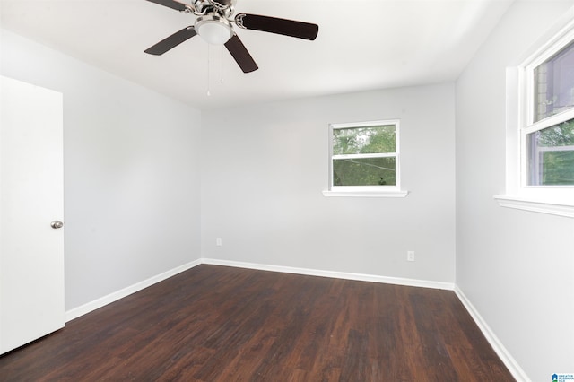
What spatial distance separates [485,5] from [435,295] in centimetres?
276

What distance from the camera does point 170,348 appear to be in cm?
206

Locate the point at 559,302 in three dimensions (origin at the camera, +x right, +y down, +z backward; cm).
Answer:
(136, 56, -131)

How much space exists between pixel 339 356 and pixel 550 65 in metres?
2.34

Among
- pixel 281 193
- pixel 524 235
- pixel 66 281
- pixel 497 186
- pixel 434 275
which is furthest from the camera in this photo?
pixel 281 193

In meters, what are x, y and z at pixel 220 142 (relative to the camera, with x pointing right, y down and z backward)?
(-1.07, -0.78, -4.20)

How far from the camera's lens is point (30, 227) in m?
2.13

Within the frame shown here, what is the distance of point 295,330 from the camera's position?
2.30 meters

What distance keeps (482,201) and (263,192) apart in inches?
105

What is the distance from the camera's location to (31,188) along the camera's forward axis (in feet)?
7.04

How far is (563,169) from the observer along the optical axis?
1445mm

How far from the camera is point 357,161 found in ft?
11.8

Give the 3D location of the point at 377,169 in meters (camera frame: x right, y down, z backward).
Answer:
(1.20, -0.28, -3.49)

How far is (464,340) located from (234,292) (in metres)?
2.29

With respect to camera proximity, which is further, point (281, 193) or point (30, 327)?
point (281, 193)

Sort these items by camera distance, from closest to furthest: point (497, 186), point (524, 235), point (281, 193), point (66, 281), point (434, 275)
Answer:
point (524, 235) < point (497, 186) < point (66, 281) < point (434, 275) < point (281, 193)

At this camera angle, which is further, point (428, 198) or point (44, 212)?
point (428, 198)

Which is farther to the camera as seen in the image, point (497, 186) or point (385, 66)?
point (385, 66)

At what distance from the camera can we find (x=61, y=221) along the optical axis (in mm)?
2330

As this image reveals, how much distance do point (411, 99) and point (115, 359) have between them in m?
3.91

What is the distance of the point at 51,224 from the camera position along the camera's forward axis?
2.26 metres

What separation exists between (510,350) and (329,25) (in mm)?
2650

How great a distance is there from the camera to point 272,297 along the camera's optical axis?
299 cm
